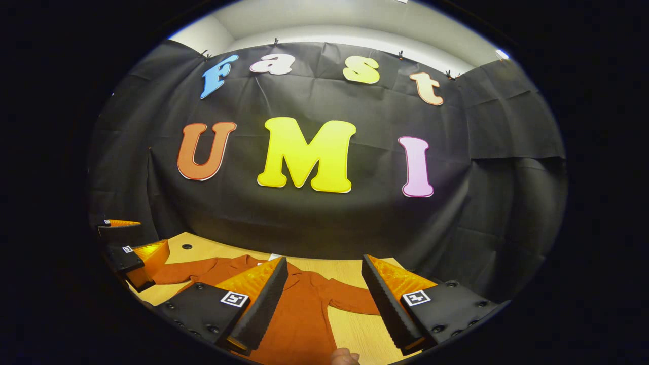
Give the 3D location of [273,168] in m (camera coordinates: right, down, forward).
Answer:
(-0.203, -0.081, 0.602)

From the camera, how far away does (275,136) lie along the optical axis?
0.607 m

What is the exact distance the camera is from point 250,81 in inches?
23.36

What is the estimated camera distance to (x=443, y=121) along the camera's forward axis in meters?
0.710

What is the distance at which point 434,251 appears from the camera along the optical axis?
70.9 centimetres

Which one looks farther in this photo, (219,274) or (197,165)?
(197,165)

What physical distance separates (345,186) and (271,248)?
1.484 ft

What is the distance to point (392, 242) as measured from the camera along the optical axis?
69.7 cm

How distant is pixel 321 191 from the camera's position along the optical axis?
24.53 inches

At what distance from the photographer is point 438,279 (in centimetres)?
64.6

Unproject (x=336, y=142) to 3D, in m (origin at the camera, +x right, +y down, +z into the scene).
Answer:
(0.045, -0.198, 0.627)

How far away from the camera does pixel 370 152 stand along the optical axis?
64.8cm

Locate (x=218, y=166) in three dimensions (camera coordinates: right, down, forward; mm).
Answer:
(-454, -98, 579)

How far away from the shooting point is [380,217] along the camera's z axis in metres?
0.661

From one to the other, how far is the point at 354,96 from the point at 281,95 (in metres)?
0.345

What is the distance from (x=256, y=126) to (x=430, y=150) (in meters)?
0.839

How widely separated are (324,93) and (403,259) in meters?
1.030

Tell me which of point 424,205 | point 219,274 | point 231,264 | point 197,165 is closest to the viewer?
point 219,274

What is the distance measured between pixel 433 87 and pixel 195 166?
1.467m

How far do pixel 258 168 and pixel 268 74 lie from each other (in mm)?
566

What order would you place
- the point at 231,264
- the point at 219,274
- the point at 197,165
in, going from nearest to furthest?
the point at 219,274 → the point at 231,264 → the point at 197,165

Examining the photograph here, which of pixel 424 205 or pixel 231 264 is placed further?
pixel 424 205

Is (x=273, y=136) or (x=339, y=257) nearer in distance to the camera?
(x=273, y=136)
